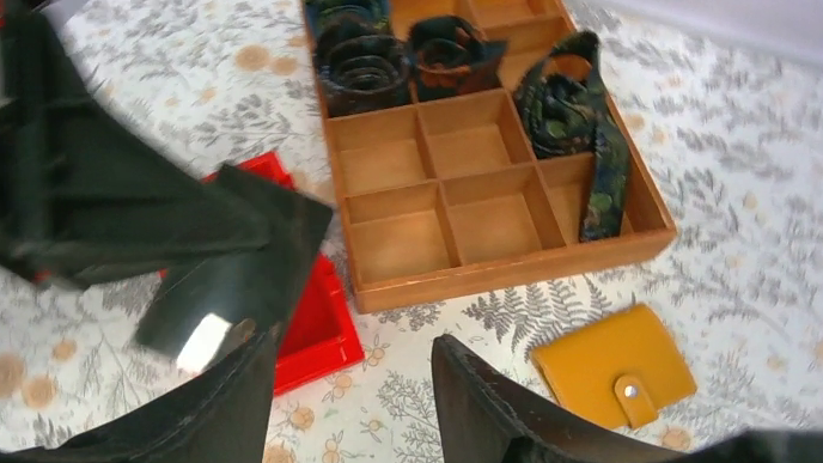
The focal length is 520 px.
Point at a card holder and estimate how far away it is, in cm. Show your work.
Location: (613, 367)
Endpoints: (593, 324), (637, 426)
Size in pixels = √((637 - 593)² + (426 - 324)²) = 111 px
True size ≈ 8.2 cm
Distance from the camera = focal length × true size / size in pixels = 520 × 8.2 / 111 = 38.4 cm
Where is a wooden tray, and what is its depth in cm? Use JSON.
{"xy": [482, 223], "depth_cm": 46.8}
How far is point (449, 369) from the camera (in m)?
0.122
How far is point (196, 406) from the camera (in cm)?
9.1
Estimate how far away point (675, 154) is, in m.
0.489
